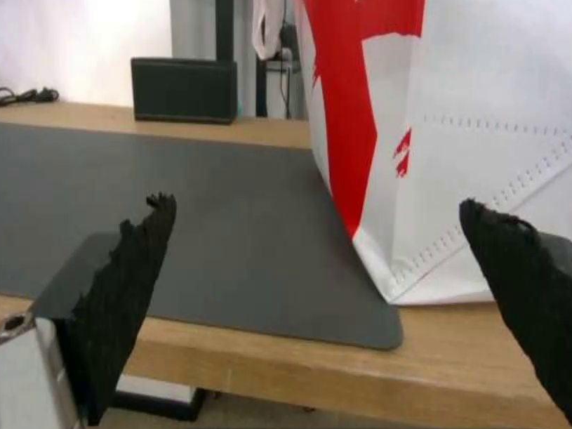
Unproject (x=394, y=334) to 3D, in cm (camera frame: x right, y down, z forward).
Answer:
(6.5, 5.4, 20.2)

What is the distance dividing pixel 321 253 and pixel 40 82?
37.31 inches

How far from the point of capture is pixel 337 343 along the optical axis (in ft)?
0.651

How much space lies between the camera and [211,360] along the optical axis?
196 mm

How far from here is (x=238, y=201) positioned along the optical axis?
37.1 cm

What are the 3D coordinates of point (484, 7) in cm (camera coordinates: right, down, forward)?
(11.2, -8.7, 18.6)

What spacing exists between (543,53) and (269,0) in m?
0.198

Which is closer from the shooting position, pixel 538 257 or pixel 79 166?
pixel 538 257

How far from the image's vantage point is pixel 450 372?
7.15 inches

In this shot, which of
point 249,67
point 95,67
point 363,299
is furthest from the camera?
point 249,67

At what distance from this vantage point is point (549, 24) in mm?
186

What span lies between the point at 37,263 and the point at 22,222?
0.082m

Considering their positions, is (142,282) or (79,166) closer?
(142,282)

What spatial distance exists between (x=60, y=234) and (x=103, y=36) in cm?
68.3

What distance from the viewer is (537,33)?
187mm

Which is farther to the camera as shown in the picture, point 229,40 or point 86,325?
point 229,40

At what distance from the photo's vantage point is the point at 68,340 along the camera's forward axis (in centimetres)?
7.6

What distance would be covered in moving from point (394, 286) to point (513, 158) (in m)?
0.092

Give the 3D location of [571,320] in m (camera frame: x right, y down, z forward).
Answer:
(0.069, 0.019, 0.080)

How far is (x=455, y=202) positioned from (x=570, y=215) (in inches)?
2.90

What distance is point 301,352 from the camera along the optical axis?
194 millimetres

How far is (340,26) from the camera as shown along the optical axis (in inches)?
8.55

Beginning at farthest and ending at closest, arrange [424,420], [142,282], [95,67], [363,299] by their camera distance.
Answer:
[95,67]
[363,299]
[424,420]
[142,282]
